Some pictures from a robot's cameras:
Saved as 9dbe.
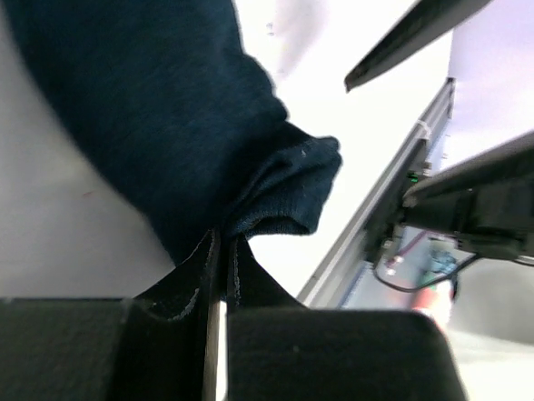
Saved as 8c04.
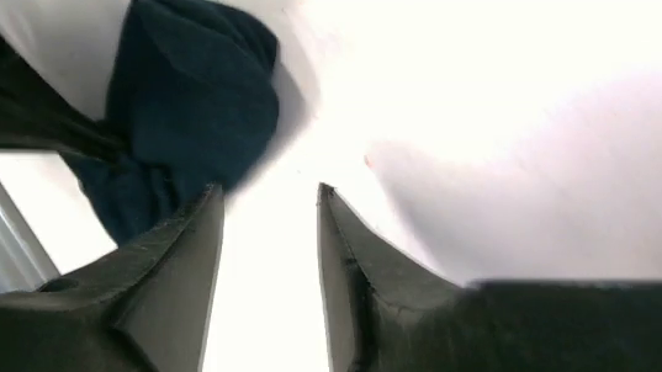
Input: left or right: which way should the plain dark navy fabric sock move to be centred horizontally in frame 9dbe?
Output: Right.
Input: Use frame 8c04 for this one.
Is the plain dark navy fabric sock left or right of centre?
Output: Left.
